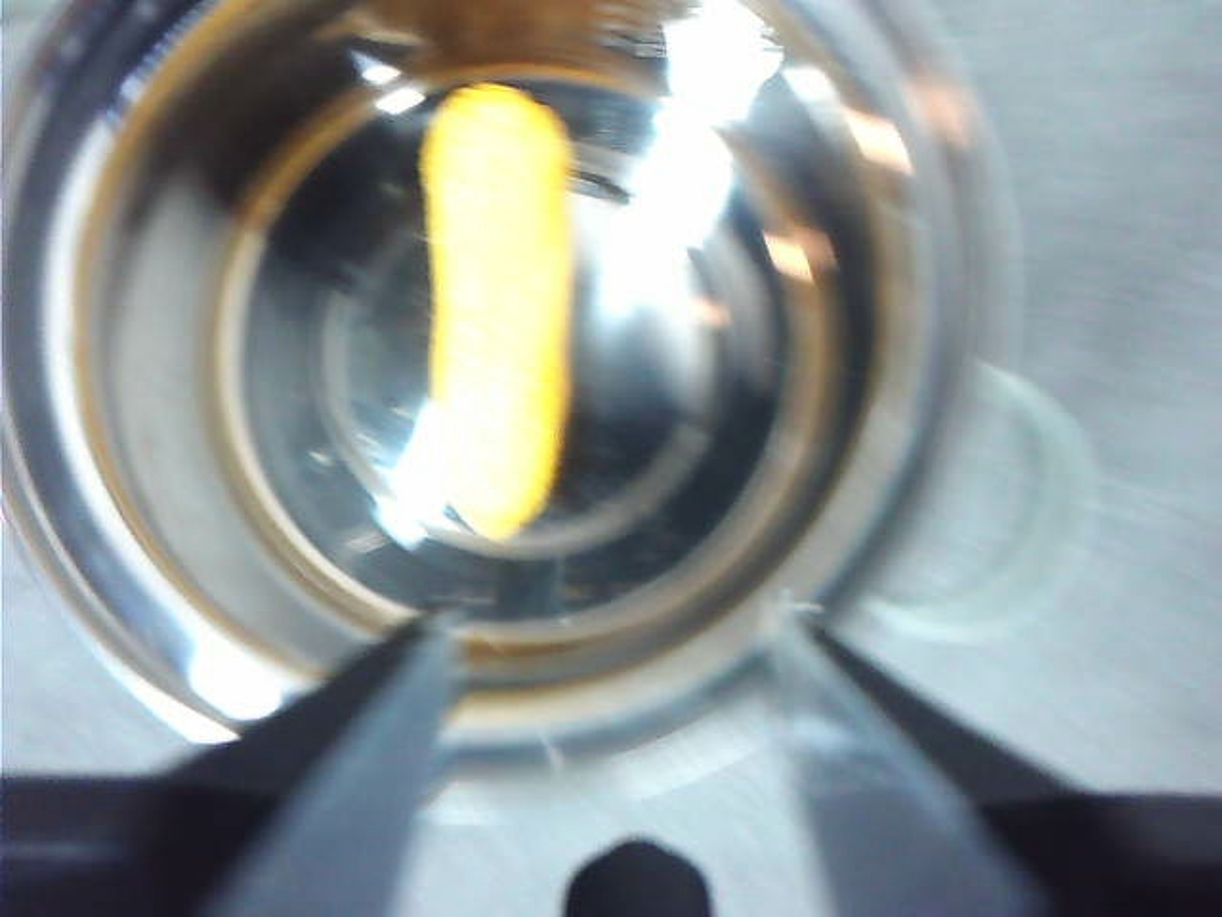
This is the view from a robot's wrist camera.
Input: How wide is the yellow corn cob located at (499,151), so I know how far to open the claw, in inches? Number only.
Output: 1.7
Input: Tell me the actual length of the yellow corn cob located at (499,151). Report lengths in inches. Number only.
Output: 5.5
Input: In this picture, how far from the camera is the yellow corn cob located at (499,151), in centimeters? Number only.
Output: 26.1
